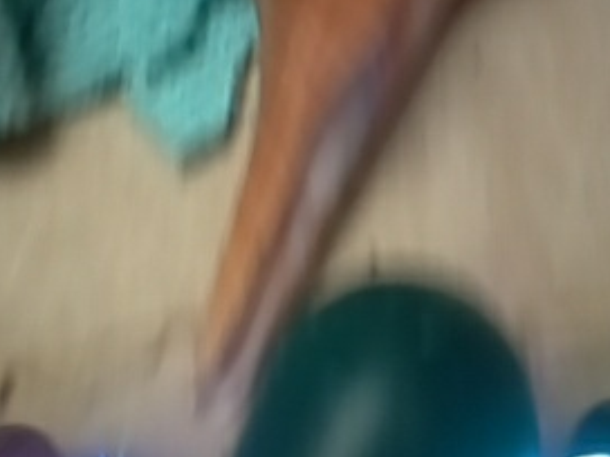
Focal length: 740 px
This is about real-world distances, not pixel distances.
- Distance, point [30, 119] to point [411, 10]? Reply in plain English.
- Roughly 39 millimeters in a straight line.
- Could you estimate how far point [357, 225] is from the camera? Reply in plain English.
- 72 millimeters from the camera.
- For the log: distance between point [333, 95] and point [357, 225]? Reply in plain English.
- The distance is about 16 millimeters.
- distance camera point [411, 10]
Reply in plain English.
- It's about 61 millimeters away.
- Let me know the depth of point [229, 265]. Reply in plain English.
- Estimated at 67 millimeters.
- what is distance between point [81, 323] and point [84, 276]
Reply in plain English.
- Roughly 5 millimeters.
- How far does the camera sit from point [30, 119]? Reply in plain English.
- 73 millimeters.
